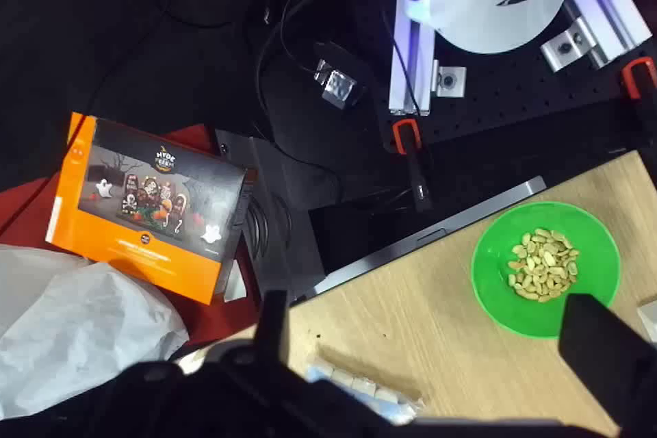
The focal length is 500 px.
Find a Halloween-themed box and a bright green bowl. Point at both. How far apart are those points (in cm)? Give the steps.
Halloween-themed box: at (151, 196), depth: about 88.6 cm
Bright green bowl: at (528, 317), depth: about 60.8 cm
Offset across the image: about 58.5 cm
Depth offset = 88.6 - 60.8 = 27.8 cm
Total distance = sqrt(offset across the image^2 + depth offset^2) = sqrt(58.5^2 + 27.8^2) = 64.8 cm
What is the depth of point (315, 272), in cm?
131.6
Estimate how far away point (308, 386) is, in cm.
9.7
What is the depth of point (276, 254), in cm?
107.5
